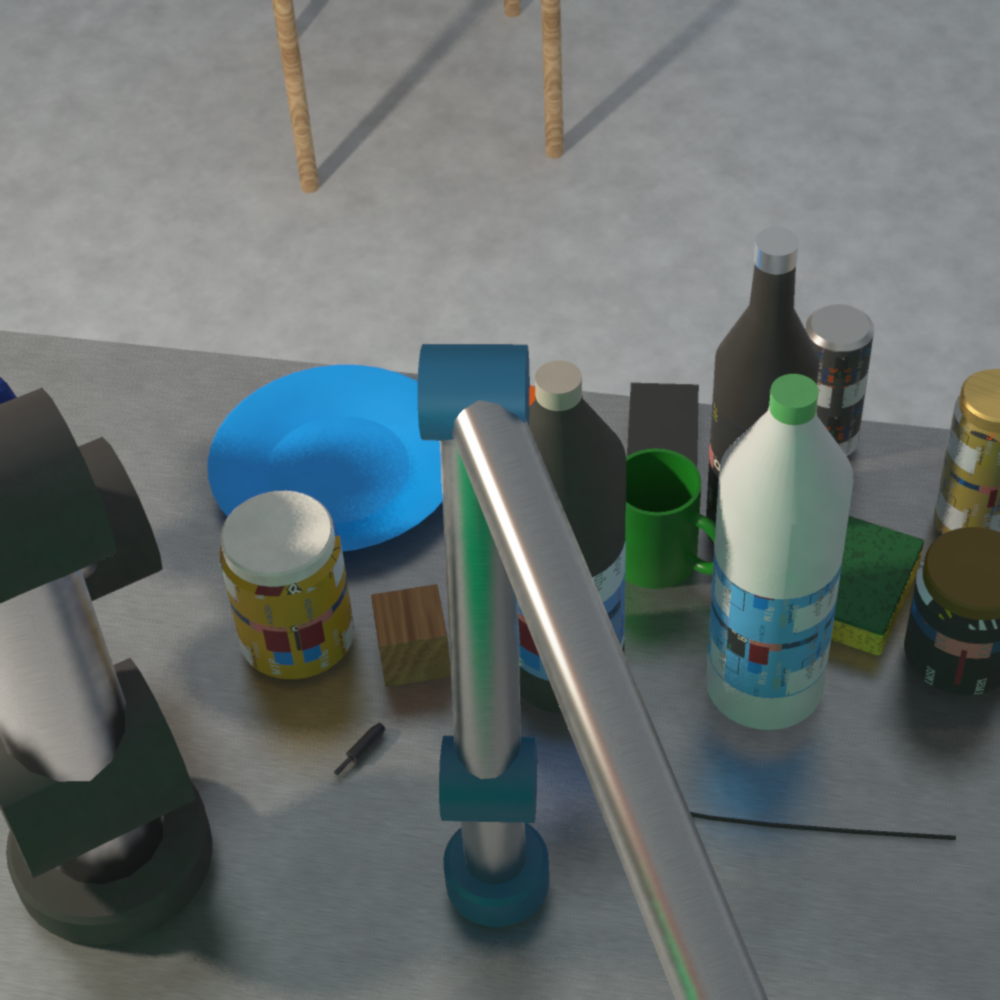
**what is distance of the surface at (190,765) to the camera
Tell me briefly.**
The depth is 1.42m.

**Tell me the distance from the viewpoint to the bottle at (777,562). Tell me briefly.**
1.28m or so.

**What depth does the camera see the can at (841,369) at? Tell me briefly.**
It's about 1.51m away.

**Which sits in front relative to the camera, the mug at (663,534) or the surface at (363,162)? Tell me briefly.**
Looks like the mug at (663,534).

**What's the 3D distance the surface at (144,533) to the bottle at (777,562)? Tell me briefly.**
approx 0.44m

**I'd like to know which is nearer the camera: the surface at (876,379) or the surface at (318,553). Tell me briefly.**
It looks like the surface at (318,553) is nearer.

